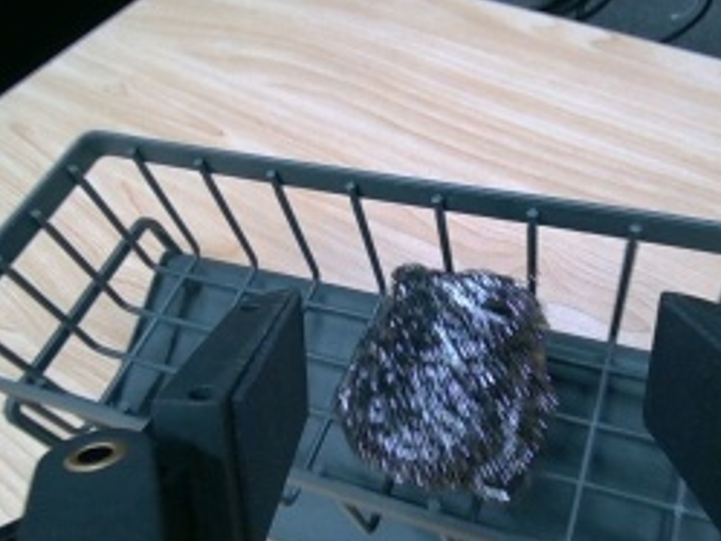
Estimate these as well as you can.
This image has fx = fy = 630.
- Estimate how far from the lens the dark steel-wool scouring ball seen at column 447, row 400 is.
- 14.4 cm, roughly.
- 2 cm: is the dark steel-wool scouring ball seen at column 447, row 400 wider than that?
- Yes.
